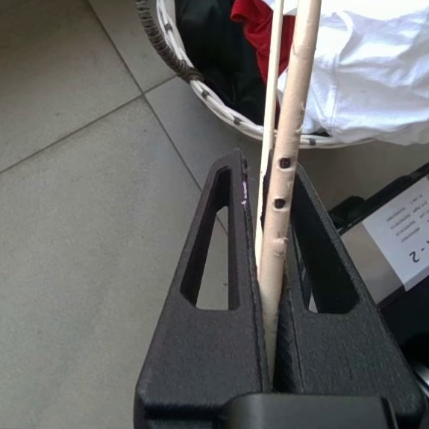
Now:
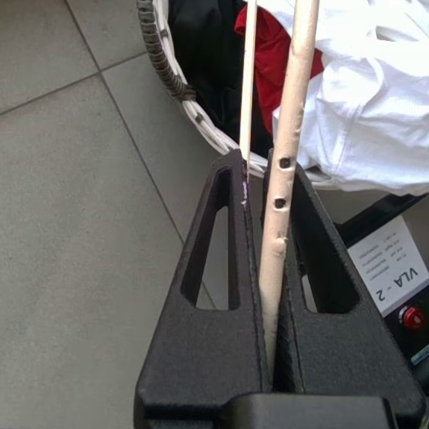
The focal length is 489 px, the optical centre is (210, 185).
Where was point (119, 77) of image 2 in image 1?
[160, 97]
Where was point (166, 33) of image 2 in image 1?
[170, 28]
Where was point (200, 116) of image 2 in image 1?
[206, 92]
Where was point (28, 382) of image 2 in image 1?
[99, 378]
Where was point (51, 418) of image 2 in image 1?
[122, 413]
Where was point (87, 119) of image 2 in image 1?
[135, 135]
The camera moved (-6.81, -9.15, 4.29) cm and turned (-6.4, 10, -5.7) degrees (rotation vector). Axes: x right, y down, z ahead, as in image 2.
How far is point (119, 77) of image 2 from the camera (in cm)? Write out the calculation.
Same point in image 1: (160, 97)
Lens distortion: small
With the camera's turn undone = (160, 97) rotated by (6.4, -10, 5.7) degrees = (81, 26)
Shift in y = 26 - 77 = -51 px
Pixels from centre = 26 - 185 = -159 px
Depth = (focal length · move down - pixels from centre · move ahead) / shift = (489 · (-9.15) - (-159) · 4.29) / (-51) = (-4474.35 - (-682.11)) / (-51) = -3792.24 / (-51) = 74.4 cm
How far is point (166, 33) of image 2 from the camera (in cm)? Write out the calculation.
Same point in image 1: (170, 28)
Lens distortion: small
With the camera's turn undone = (170, 28) rotated by (6.4, -10, 5.7) degrees = (98, -48)
Shift in y = -48 - 33 = -81 px
Pixels from centre = -48 - 185 = -233 px
Depth = (focal length · move down - pixels from centre · move ahead) / shift = (489 · (-9.15) - (-233) · 4.29) / (-81) = (-4474.35 - (-999.57)) / (-81) = -3474.78 / (-81) = 42.9 cm
